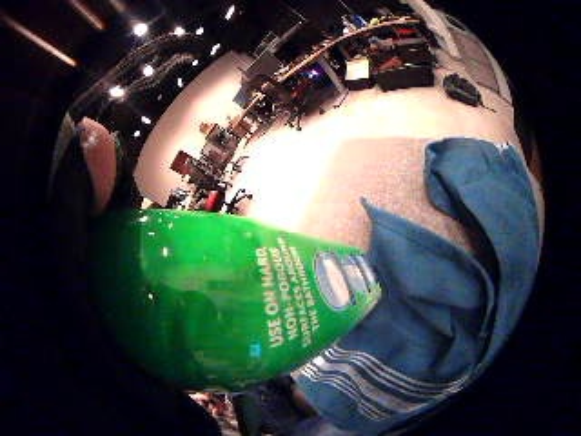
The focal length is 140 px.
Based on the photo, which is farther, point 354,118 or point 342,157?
point 354,118

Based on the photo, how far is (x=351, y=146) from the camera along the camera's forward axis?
243 mm

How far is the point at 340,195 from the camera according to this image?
8.62 inches

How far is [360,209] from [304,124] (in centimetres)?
188.7

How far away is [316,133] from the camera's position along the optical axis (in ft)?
4.433

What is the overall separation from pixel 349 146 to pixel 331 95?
197.5 centimetres

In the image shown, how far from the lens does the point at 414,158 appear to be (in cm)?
14.4

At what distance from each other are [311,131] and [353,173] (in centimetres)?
149.5

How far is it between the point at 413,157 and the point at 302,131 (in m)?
1.716

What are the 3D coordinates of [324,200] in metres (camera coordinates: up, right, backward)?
(0.016, 0.052, -0.241)

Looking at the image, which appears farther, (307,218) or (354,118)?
(354,118)

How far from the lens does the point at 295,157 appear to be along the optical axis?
1.438 metres

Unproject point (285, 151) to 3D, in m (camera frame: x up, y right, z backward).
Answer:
(0.732, -0.110, -1.639)

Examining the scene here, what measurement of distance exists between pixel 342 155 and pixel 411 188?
147mm

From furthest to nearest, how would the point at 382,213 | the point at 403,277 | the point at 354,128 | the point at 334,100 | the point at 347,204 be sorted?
the point at 334,100, the point at 354,128, the point at 347,204, the point at 382,213, the point at 403,277

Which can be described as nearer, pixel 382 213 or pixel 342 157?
pixel 382 213

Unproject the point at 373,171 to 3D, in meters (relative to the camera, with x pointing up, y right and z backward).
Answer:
(0.059, 0.121, -0.190)

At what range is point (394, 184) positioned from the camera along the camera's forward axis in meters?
0.158

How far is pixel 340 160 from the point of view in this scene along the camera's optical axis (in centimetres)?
24.7

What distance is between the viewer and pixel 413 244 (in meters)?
0.102

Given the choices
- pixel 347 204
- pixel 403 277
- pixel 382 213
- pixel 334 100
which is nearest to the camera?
pixel 403 277

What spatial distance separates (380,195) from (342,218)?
0.213 feet

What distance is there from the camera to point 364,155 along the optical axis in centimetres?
21.4
